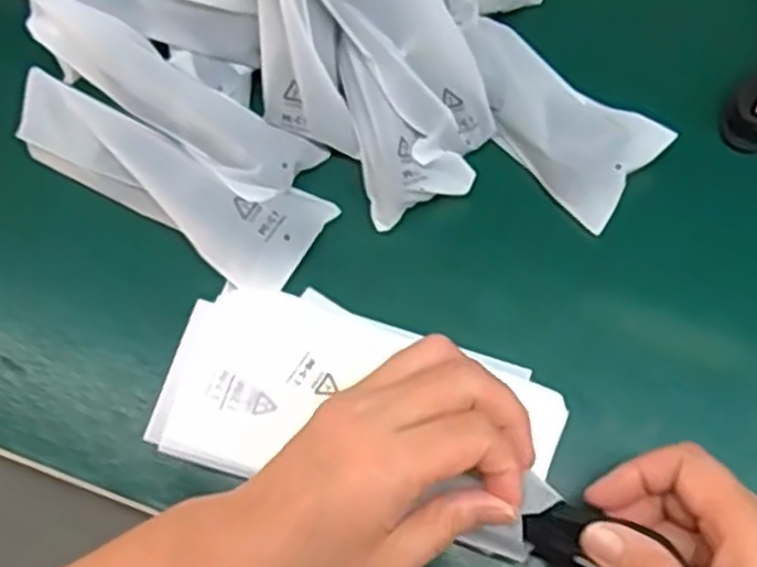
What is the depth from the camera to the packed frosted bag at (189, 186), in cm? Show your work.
Edges: (20, 122), (306, 254)
Real size across the line of sight ≈ 15.4 cm
Size in pixels = sqrt((306 - 20)^2 + (254 - 122)^2) = 315 px
Focal length ≈ 810 px
Distance from the camera = focal length * real size / size in pixels = 810 * 15.4 / 315 = 39.6 cm
